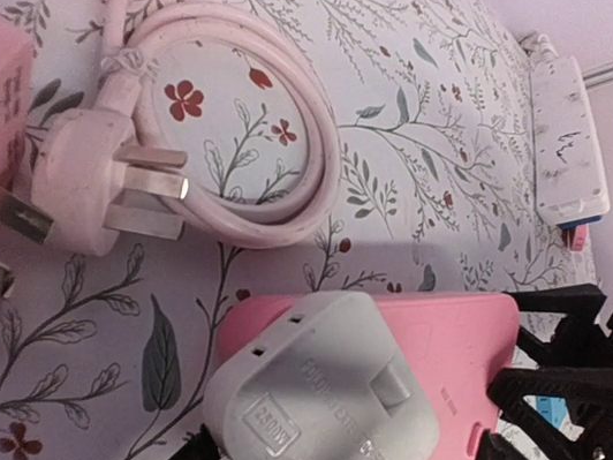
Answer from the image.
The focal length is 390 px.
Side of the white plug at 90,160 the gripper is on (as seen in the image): right
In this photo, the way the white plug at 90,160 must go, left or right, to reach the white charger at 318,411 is right.
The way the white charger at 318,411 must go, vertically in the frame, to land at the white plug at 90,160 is up.
